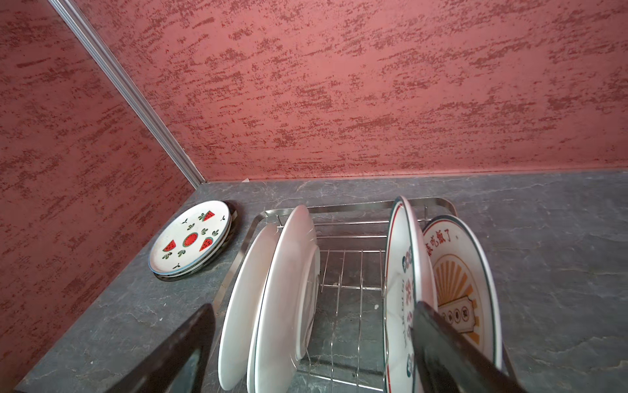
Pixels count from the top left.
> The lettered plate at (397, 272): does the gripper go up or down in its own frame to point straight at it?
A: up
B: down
B: down
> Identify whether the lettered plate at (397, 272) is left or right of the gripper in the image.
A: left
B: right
B: right
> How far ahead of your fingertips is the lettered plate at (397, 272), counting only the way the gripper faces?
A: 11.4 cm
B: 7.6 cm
A: 11.4 cm
